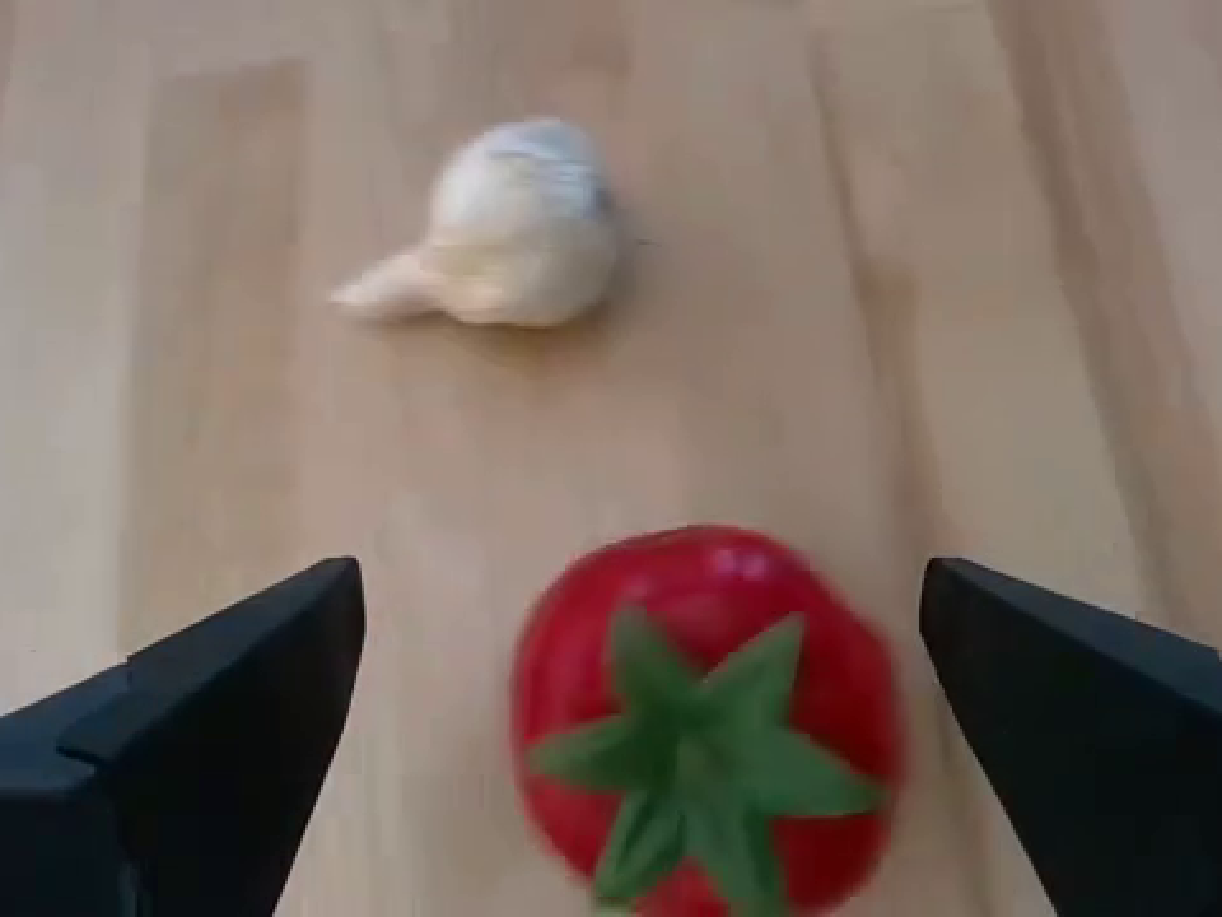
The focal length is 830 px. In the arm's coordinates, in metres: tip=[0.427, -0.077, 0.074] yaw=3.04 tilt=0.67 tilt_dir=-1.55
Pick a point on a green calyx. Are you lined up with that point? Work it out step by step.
Green calyx: pixel (709, 765)
Going straight down, the gripper lands at: (649, 622)
Gap right in the picture ≈ 0.008 m
Gap up in the picture ≈ -0.019 m
Picture right, in the arm's axes = (cos(yaw), sin(yaw)) = (cos(3.04), sin(3.04)) = (-0.995, 0.101)
Picture up, in the arm's axes = (-sin(yaw), cos(yaw)) = (-0.101, -0.995)
Move = gap right · picture right + gap up · picture up = 0.008 · (-0.995, 0.101) + (-0.019) · (-0.101, -0.995) = (-0.006, 0.020) m
Goal = tip + move = (0.427, -0.077) + (-0.006, 0.020) = (0.421, -0.057) m
Distance to move = √((-0.006)² + 0.020²) = 0.021 m
Lined up (within 0.02 m)? 0.021 ≥ 0.02, so no
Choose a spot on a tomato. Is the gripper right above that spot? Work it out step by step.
Tomato: pixel (721, 587)
Going straight down, the gripper lands at: (649, 622)
Gap right in the picture ≈ 0.011 m
Gap up in the picture ≈ 0.006 m
Picture right, in the arm's axes = (cos(yaw), sin(yaw)) = (cos(3.04), sin(3.04)) = (-0.995, 0.101)
Picture up, in the arm's axes = (-sin(yaw), cos(yaw)) = (-0.101, -0.995)
Move = gap right · picture right + gap up · picture up = 0.011 · (-0.995, 0.101) + 0.006 · (-0.101, -0.995) = (-0.012, -0.005) m
Goal = tip + move = (0.427, -0.077) + (-0.012, -0.005) = (0.415, -0.082) m
Distance to move = √((-0.012)² + (-0.005)²) = 0.013 m
Lined up (within 0.02 m)? 0.013 < 0.02, so yes
